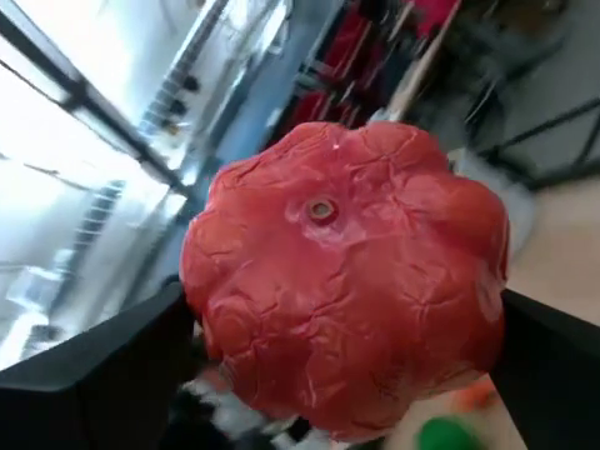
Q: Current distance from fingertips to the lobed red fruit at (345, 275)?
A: 3.1 centimeters.
